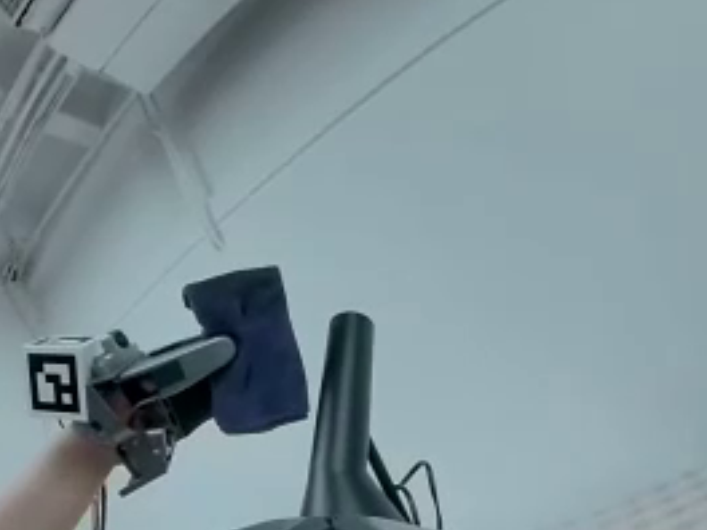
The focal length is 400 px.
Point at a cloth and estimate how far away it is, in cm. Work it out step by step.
Location: (261, 392)
Edge pixels: (228, 274), (267, 430)
Size in pixels = √((267 - 228)² + (430 - 274)²) = 161 px
Physical size ≈ 14.8 cm
Depth = focal length × physical size / size in pixels = 400 × 14.8 / 161 = 36.8 cm
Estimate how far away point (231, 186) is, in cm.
161.2
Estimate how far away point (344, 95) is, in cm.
134.5
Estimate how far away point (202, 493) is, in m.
1.59
